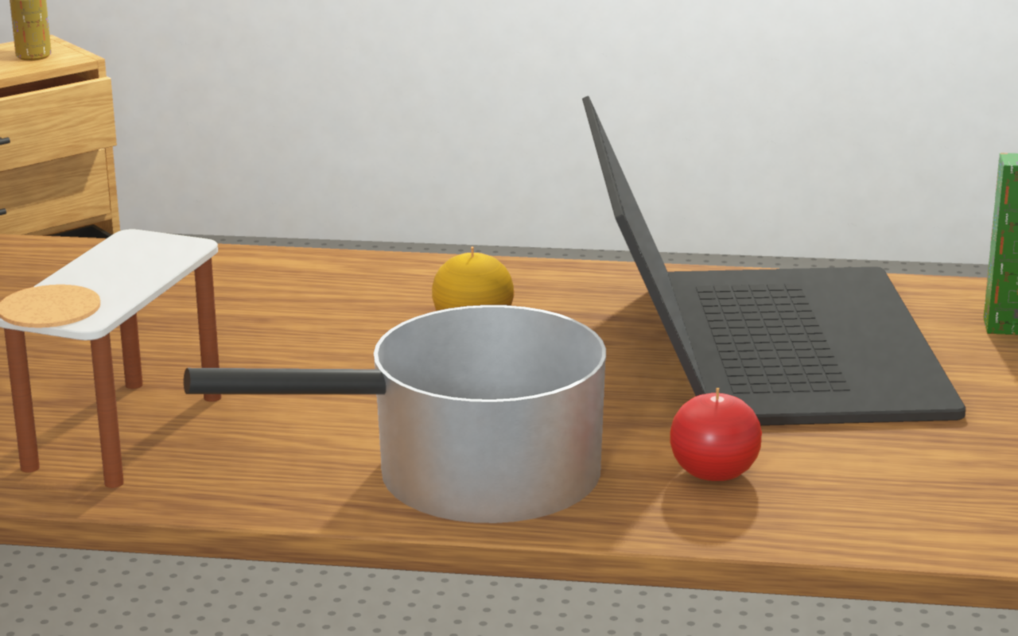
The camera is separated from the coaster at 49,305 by 5.5 feet.
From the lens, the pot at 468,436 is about 5.3 feet away.
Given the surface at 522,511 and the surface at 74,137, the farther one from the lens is the surface at 74,137.
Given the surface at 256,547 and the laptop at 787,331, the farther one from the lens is the laptop at 787,331.
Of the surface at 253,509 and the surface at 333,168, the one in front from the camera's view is the surface at 253,509.
